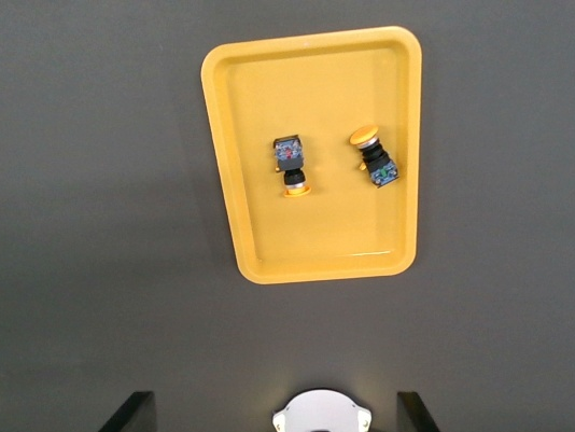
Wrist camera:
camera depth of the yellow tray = 0.643 m
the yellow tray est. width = 0.267 m
